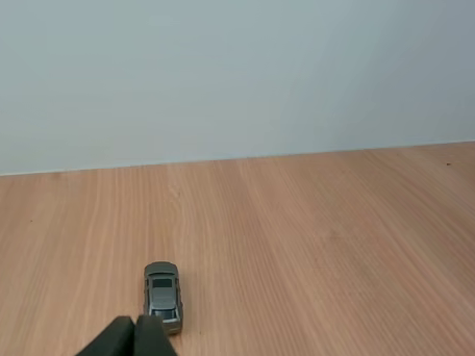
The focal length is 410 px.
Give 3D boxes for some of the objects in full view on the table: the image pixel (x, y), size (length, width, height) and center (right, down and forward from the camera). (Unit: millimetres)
- gray toy car: [163, 295], [58, 25, 23], [-52, 86, 276] mm

